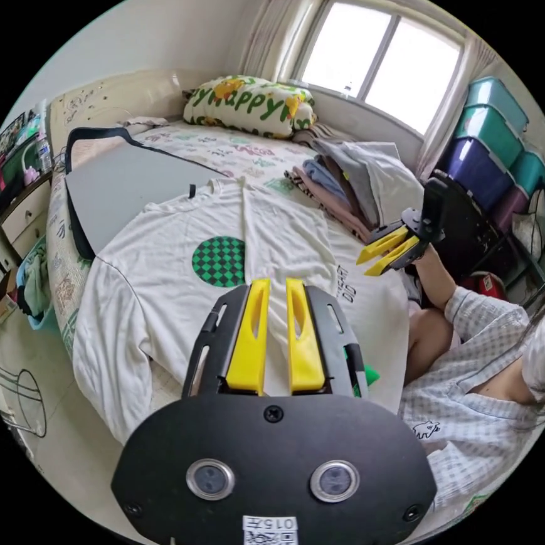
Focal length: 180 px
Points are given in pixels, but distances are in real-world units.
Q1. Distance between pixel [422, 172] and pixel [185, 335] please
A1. approximately 152.7 cm

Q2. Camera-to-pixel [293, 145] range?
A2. approximately 100.8 cm

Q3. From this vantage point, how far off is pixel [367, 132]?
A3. approximately 101.0 cm

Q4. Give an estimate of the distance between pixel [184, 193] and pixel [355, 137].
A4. approximately 138.2 cm

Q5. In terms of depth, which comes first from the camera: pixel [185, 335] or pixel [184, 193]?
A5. pixel [185, 335]

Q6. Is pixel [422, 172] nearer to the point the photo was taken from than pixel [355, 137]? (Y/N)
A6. Y

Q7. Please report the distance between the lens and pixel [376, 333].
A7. approximately 26.2 cm

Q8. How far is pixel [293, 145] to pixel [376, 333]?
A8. approximately 121.6 cm

